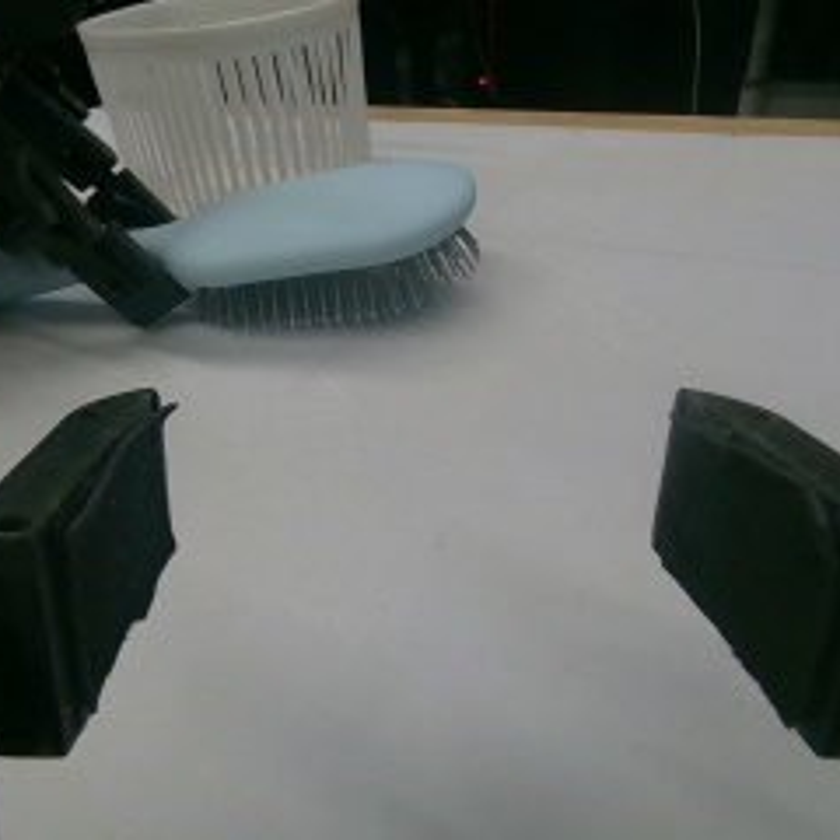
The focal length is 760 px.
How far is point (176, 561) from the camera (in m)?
0.194
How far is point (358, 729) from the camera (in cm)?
14.9
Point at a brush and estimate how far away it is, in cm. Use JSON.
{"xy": [330, 250], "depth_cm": 24.0}
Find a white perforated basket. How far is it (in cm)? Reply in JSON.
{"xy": [225, 75], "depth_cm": 30.7}
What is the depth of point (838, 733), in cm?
7.6
